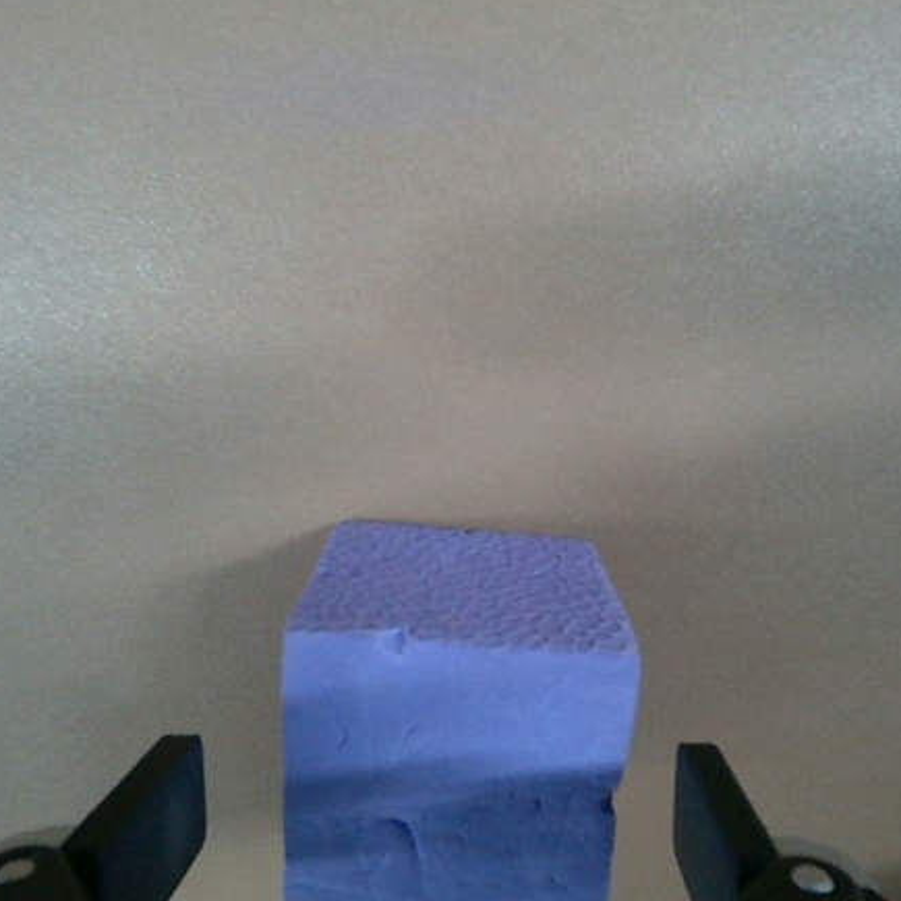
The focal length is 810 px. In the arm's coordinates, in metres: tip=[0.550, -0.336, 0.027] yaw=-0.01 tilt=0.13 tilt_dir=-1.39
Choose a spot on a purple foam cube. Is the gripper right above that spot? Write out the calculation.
Purple foam cube: pixel (460, 732)
Spot straight below the gripper: (440, 784)
Offset right in the picture ≈ 0.005 m
Offset up in the picture ≈ 0.025 m
Picture right, in the arm's axes = (cos(yaw), sin(yaw)) = (cos(-0.01), sin(-0.01)) = (1.000, -0.010)
Picture up, in the arm's axes = (-sin(yaw), cos(yaw)) = (0.010, 1.000)
Move = offset right · picture right + offset up · picture up = 0.005 · (1.000, -0.010) + 0.025 · (0.010, 1.000) = (0.005, 0.025) m
Target = tip + move = (0.550, -0.336) + (0.005, 0.025) = (0.555, -0.311) m
Length of the move = √(0.005² + 0.025²) = 0.025 m
Lined up (within 0.02 m)? 0.025 ≥ 0.02, so no
